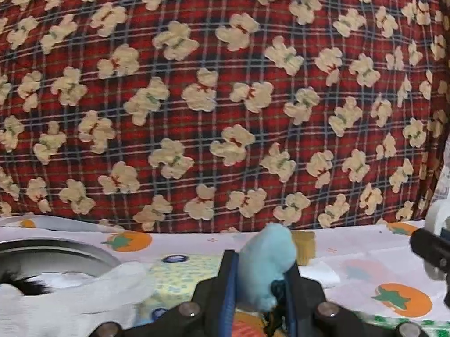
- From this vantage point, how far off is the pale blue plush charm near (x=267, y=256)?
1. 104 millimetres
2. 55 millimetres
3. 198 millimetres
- 1
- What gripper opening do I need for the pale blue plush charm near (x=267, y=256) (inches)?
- 0.8 inches
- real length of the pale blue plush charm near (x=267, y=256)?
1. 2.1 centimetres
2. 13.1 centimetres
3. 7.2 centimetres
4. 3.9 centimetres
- 4
